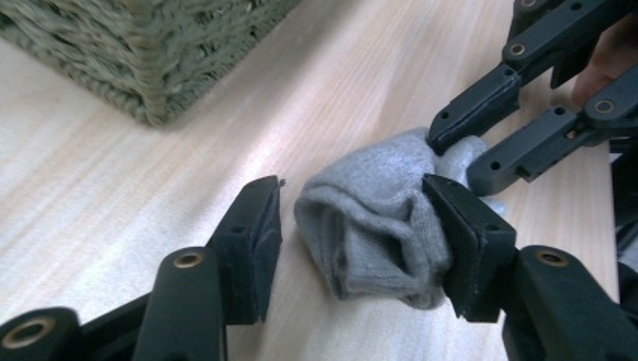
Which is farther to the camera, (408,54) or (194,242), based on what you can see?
(408,54)

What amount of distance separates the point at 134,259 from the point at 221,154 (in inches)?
1.73

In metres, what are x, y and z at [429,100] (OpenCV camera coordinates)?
(0.057, -0.041, 0.166)

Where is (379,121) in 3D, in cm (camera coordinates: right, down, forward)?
(2.8, -2.7, 14.9)

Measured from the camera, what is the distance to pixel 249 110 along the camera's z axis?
129 millimetres

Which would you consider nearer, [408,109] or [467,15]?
[408,109]

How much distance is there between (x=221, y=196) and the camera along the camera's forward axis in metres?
0.111

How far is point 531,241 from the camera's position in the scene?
5.75 inches

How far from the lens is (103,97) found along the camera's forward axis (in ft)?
0.368

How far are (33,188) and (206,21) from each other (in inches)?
2.81

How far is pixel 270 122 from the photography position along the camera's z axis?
130mm

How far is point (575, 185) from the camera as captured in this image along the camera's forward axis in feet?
0.568

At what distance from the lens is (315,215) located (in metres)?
0.091

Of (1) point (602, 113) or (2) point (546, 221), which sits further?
(2) point (546, 221)

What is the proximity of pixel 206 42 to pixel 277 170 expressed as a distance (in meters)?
0.050

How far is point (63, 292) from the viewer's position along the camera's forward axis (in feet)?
0.282
